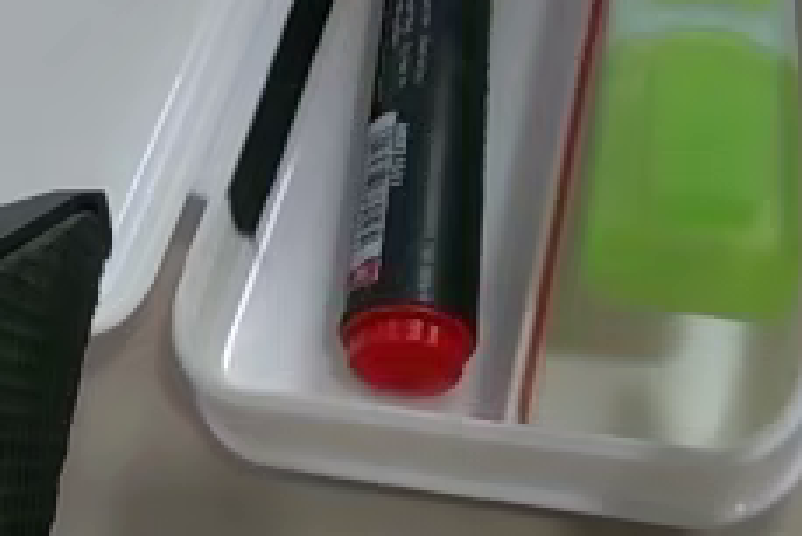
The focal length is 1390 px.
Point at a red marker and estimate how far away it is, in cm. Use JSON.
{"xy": [422, 54], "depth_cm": 22.6}
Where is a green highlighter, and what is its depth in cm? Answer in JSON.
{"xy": [709, 75], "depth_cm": 18.6}
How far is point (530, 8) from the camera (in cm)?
24.6
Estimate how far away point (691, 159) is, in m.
0.178
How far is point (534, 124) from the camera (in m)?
0.233
